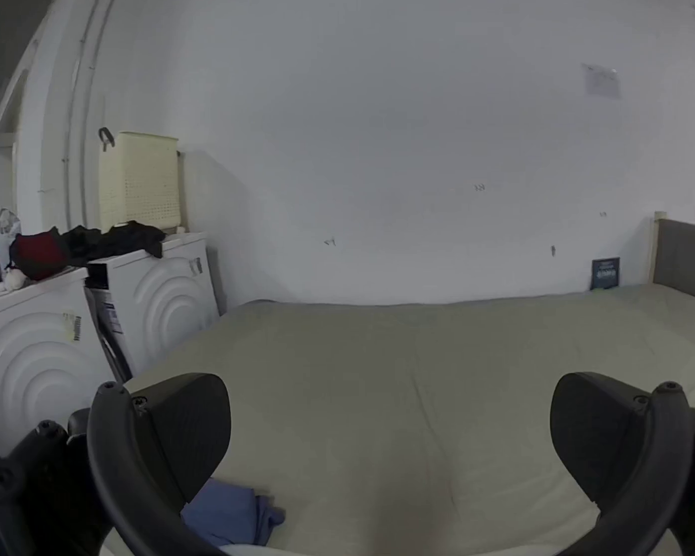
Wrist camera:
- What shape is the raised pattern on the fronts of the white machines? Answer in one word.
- Circular
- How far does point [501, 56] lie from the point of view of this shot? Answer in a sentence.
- As far as I can tell, point [501, 56] is 817 millimetres from the camera.
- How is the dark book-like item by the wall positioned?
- It is standing upright, leaning against the wall.
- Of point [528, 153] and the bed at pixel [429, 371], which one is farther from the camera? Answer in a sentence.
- In terms of distance to the camera, between the bed at pixel [429, 371] and point [528, 153] the larger belongs to point [528, 153].
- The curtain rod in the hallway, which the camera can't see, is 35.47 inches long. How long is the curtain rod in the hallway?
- 35.47 inches
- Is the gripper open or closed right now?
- It's open
